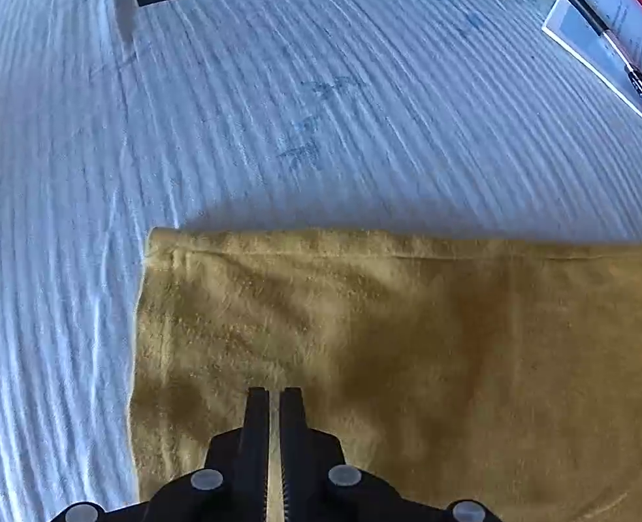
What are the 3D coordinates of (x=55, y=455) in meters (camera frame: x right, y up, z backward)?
(-0.086, -0.063, -0.099)

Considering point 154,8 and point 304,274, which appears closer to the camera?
point 304,274

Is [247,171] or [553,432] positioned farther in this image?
[247,171]

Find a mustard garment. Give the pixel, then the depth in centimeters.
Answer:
(471, 375), 11.0 centimeters

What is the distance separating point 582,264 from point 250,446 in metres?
0.131

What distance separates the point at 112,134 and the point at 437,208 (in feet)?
0.429

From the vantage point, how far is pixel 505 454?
0.335ft

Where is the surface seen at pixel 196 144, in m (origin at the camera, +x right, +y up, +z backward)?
(-0.046, 0.045, -0.144)

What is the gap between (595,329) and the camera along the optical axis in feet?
0.393

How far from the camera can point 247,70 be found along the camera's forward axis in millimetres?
159

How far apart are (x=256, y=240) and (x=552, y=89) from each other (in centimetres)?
17.1

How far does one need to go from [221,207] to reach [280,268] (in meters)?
0.033

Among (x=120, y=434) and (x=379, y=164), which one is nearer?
(x=120, y=434)

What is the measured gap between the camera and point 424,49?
171 millimetres

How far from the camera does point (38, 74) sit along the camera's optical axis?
0.527 ft

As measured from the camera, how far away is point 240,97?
0.153 metres

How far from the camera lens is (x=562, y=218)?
0.465 feet

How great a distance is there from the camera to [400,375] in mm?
108
